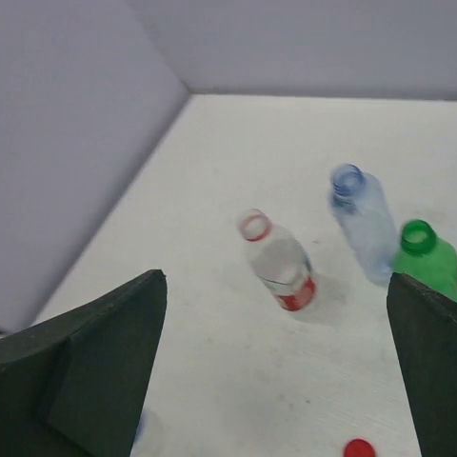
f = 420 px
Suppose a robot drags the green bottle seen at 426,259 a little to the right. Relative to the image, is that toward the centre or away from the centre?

away from the centre

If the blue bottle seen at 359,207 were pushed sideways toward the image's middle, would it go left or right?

left

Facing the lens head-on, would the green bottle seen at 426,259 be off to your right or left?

left

